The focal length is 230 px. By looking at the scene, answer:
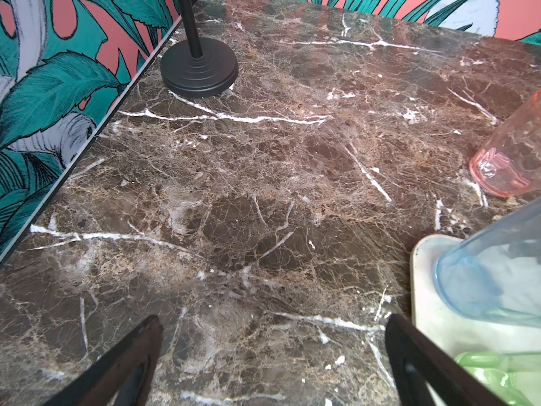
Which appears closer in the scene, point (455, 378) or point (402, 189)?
point (455, 378)

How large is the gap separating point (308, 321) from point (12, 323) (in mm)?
260

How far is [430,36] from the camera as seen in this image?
0.409 meters

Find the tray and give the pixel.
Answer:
[424,281]

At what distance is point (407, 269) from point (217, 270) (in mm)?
193

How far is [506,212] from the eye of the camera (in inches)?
10.50

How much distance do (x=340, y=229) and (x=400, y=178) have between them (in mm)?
105

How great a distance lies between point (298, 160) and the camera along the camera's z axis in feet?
0.935

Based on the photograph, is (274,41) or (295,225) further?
(274,41)

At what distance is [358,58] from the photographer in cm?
37.5

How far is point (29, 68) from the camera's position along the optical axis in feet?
0.826

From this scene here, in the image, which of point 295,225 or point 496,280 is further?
point 295,225

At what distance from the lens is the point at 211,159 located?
0.282 m

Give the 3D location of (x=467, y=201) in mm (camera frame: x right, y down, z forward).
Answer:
(235, -2, 271)

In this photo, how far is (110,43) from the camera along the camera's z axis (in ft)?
1.122

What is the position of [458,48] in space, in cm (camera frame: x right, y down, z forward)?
(33.4, -25.6, 39.6)

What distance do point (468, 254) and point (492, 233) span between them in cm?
2.7

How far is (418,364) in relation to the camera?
0.076 metres
